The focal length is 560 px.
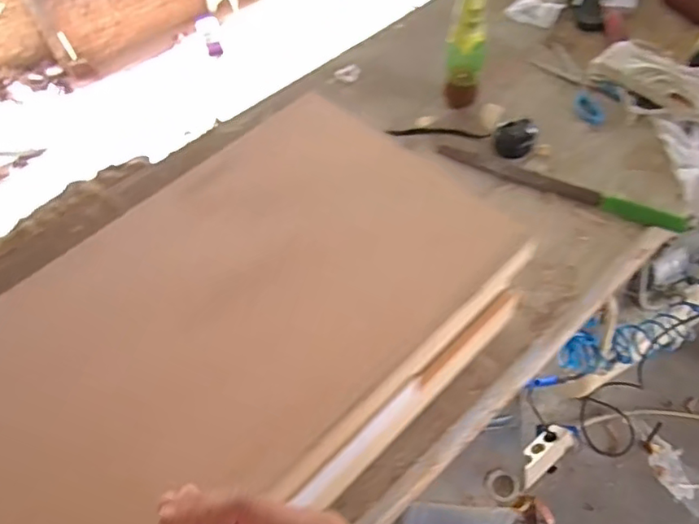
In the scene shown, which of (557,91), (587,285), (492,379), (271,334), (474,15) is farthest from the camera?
(557,91)

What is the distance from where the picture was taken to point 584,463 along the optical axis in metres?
1.307

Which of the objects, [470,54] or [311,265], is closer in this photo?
[311,265]

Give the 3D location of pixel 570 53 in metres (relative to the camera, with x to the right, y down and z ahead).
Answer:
(0.388, -0.367, 0.972)

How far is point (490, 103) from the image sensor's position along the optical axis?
0.919 metres

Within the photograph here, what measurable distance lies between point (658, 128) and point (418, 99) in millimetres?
374

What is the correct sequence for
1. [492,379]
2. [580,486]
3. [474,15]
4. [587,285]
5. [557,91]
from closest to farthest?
[492,379] < [587,285] < [474,15] < [557,91] < [580,486]

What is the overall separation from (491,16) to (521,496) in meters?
0.897

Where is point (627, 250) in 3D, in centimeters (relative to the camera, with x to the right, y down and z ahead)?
(37.6, -1.6, 73.9)

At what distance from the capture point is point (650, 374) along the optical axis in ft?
4.683

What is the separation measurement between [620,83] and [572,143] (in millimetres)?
151

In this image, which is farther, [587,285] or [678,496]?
[678,496]

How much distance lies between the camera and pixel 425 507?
102.2cm

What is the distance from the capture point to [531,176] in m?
0.823

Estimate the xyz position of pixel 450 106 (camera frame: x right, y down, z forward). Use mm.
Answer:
(167, -257, 919)

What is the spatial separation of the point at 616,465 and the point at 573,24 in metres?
0.994

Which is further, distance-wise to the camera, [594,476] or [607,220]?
[594,476]

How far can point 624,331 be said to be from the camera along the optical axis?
1.267 m

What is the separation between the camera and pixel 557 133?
2.842 ft

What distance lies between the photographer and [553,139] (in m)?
0.862

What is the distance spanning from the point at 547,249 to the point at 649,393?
0.902m

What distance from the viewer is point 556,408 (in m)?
1.408

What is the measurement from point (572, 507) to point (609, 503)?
8.8 centimetres
